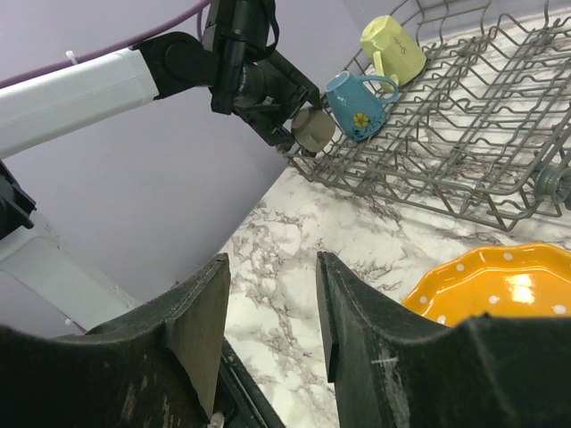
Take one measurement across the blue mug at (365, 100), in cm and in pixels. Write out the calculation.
Actual size ≈ 10.3 cm
Endpoints: (353, 75), (379, 128)
Size in the image = √((379 - 353)² + (128 - 75)²) = 59 px
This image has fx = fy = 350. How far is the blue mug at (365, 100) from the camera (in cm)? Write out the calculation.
Depth = focal length · actual size / size in the image = 350 · 10.3 / 59 = 61.1 cm
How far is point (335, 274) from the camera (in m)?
0.117
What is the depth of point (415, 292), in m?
0.339
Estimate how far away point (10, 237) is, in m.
0.354
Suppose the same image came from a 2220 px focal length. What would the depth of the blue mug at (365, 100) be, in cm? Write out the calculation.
Depth = focal length · actual size / size in the image = 2220 · 10.3 / 59 = 387.6 cm
